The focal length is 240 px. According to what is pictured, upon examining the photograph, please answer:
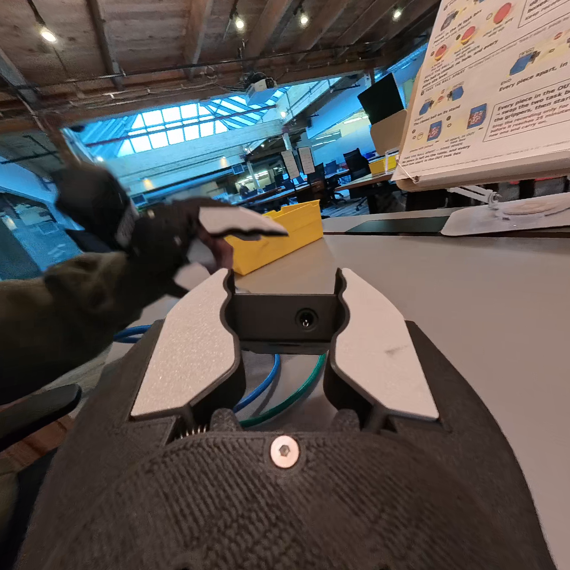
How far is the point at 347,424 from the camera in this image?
0.058 meters

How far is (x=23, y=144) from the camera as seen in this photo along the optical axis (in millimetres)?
4233

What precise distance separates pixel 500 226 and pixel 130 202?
500 millimetres

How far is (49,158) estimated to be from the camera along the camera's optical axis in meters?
4.877

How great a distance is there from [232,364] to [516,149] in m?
0.413

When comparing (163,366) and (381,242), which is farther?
(381,242)

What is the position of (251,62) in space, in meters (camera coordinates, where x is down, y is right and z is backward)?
(-4.399, -0.666, -4.728)

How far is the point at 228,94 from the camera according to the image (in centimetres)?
487.1

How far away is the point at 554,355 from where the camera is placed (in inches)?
6.69

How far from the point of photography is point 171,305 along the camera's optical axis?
55.8 centimetres

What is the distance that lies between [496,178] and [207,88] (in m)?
6.025

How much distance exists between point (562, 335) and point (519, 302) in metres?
0.050

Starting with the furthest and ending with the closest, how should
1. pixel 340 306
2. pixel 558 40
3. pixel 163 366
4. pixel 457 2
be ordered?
pixel 457 2 > pixel 558 40 > pixel 340 306 > pixel 163 366

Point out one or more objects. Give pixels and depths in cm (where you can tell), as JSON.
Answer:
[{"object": "yellow bin", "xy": [277, 243], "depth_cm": 61.5}, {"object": "black switch", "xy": [277, 317], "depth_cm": 11.6}, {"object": "blue cable", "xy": [264, 384]}]

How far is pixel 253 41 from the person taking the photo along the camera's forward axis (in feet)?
14.017

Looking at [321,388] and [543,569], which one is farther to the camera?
[321,388]

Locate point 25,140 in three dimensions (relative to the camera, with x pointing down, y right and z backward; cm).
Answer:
(-252.1, -454.5, -418.2)

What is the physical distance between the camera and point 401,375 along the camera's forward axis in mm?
70
